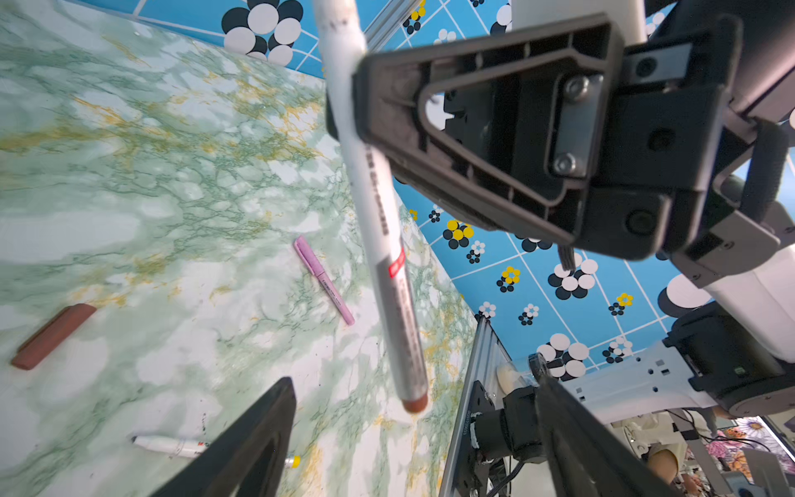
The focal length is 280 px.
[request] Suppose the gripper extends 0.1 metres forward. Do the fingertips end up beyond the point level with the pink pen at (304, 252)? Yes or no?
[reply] No
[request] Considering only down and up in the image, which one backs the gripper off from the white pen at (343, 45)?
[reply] Down
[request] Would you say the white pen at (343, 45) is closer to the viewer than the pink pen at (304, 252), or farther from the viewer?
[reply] Closer
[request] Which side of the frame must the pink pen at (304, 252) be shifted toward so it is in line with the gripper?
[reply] Right
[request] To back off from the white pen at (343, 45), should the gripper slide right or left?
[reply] Right
